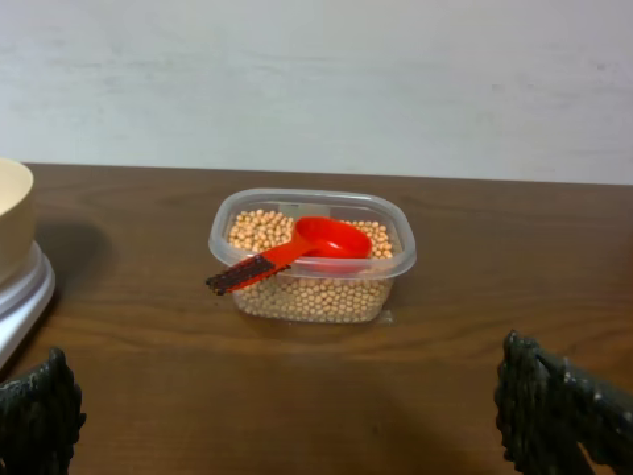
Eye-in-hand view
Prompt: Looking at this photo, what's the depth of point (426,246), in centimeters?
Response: 47.1 centimeters.

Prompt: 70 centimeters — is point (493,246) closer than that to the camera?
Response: Yep.

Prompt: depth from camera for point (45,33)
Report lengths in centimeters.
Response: 49.7 centimeters.

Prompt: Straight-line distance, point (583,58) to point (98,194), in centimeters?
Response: 63.6 centimeters.

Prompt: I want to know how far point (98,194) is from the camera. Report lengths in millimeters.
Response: 515 millimeters.

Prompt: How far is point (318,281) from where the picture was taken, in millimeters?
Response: 315 millimeters.

